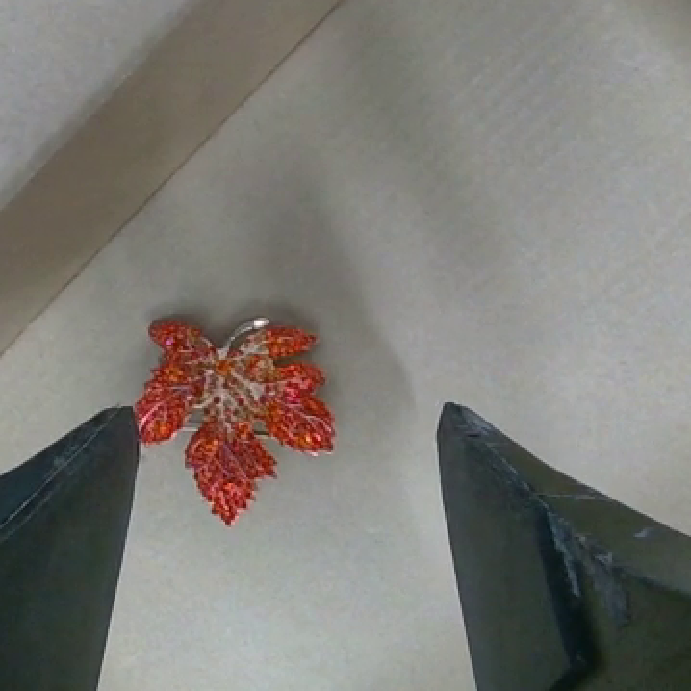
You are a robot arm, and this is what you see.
Can you estimate how wide the small red glittery leaf near column 228, row 459 actually is? I need it in centimeters.
=> approximately 1.9 centimeters
How far into the scene is the glittery orange leaf near column 237, row 385, counting from the camera? I need it in centimeters.
=> approximately 16.8 centimeters
Range to the small red glittery leaf near column 228, row 459? I need it in centimeters.
=> approximately 17.0 centimeters
